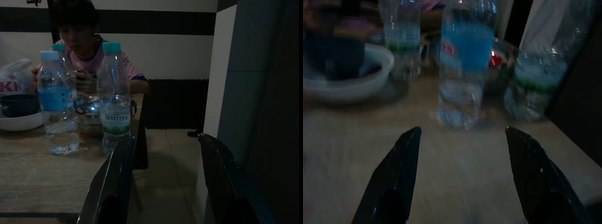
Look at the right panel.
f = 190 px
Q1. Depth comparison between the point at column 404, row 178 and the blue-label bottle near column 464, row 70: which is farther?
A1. The blue-label bottle near column 464, row 70

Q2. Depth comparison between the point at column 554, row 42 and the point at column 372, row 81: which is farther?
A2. The point at column 372, row 81

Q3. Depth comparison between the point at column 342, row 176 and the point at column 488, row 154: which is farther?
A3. The point at column 488, row 154

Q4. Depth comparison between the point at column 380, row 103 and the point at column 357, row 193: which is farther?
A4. The point at column 380, row 103

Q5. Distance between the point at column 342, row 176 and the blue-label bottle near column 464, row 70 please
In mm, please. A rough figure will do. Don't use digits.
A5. One hundred eighty-three millimetres

